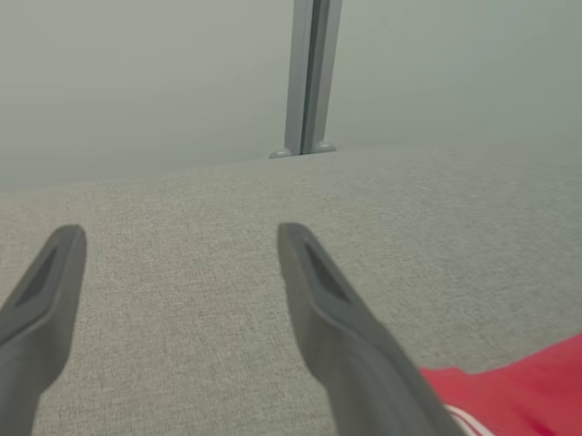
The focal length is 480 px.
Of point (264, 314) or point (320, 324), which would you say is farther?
point (264, 314)

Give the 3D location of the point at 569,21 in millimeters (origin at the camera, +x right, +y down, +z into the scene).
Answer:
(423, -304, 820)

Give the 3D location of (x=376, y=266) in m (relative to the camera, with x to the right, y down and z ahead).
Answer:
(0.047, 0.028, 0.293)

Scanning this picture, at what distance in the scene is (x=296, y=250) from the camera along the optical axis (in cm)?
9.8

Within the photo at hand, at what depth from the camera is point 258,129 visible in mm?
723

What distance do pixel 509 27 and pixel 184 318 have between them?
748 millimetres

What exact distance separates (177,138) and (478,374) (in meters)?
0.547

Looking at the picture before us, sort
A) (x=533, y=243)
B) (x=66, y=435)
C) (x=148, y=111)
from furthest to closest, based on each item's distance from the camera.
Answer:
1. (x=148, y=111)
2. (x=533, y=243)
3. (x=66, y=435)

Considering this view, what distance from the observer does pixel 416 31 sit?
742 millimetres

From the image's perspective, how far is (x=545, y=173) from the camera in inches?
16.67

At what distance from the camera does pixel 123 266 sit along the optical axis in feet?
0.905

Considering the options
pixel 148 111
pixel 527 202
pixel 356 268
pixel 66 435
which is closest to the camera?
pixel 66 435

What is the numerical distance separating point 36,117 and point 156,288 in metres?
0.449

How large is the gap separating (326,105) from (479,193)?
41.5 cm

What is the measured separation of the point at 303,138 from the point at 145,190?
44.1 centimetres

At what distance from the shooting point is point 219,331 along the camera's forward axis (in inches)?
9.35

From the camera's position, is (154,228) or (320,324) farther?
(154,228)

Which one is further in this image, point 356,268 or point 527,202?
point 527,202

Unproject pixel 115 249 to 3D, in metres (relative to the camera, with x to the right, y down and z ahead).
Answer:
(-0.109, 0.020, 0.290)

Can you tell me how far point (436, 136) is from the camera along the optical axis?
85.7 centimetres

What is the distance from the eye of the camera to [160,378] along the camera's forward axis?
211 mm

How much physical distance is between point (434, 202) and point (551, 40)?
2.014 feet

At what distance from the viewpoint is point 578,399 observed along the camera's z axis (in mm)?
207
